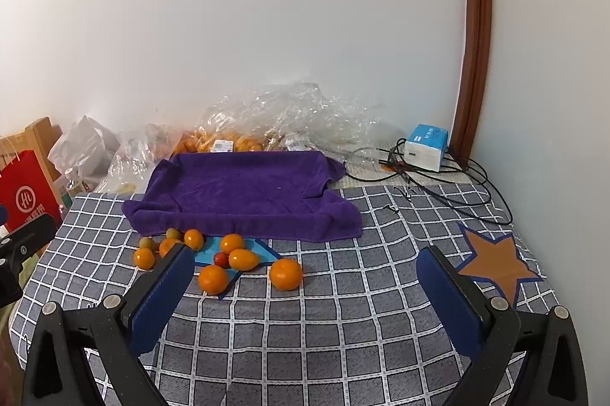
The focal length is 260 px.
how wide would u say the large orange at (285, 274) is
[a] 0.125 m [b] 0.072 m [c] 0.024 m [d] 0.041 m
d
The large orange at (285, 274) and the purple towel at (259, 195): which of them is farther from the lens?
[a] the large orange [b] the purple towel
b
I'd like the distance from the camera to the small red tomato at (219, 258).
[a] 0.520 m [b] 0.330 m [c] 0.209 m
b
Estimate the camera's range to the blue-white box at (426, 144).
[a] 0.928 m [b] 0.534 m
b
